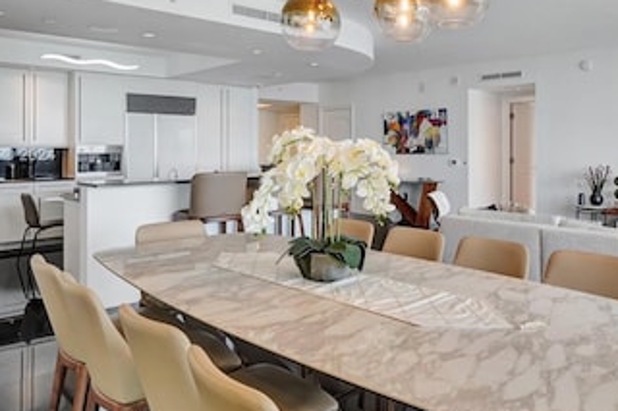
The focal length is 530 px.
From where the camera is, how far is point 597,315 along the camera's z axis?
1686 millimetres

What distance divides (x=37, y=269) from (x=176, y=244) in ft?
2.99

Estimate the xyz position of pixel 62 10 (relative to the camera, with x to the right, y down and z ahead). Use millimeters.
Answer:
(-1796, -1502, 4399)

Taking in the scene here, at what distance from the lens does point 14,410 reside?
320 cm

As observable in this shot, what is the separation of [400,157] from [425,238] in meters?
5.87

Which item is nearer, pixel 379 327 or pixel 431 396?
pixel 431 396

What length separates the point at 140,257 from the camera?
295 cm

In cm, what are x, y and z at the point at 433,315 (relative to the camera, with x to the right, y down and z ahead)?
(44, 38, 180)

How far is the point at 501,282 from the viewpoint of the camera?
2164 millimetres

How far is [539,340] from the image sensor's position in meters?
1.52

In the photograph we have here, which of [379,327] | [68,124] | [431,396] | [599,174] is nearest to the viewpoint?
[431,396]

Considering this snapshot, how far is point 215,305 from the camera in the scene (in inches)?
81.6

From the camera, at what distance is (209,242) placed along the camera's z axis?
3.38 metres

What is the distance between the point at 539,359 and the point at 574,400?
0.23 meters

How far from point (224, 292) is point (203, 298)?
9 centimetres

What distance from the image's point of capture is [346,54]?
18.7 ft

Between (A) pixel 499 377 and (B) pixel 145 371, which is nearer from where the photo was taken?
(A) pixel 499 377

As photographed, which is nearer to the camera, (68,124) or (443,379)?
(443,379)

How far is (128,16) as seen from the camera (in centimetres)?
445

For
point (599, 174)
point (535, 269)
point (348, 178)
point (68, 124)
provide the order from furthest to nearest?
point (68, 124), point (599, 174), point (535, 269), point (348, 178)

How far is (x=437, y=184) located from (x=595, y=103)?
8.61ft

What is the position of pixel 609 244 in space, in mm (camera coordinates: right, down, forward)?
(1969, 266, 3166)

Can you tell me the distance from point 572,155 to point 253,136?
5037 millimetres
